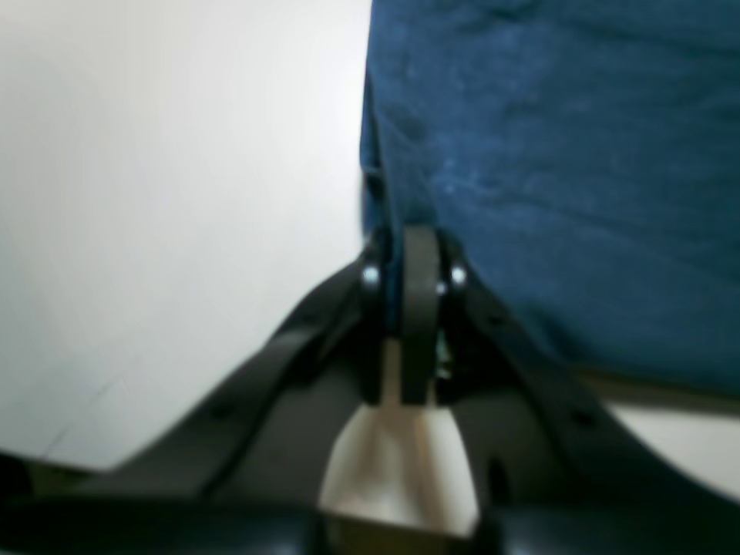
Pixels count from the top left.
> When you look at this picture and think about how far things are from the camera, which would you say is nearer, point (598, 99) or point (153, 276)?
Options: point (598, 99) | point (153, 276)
point (598, 99)
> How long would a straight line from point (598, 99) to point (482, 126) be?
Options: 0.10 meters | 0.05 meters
0.05 meters
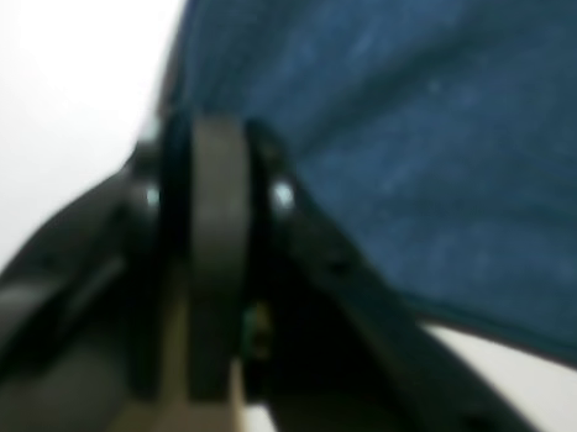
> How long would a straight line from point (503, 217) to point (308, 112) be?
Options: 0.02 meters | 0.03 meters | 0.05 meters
0.05 meters
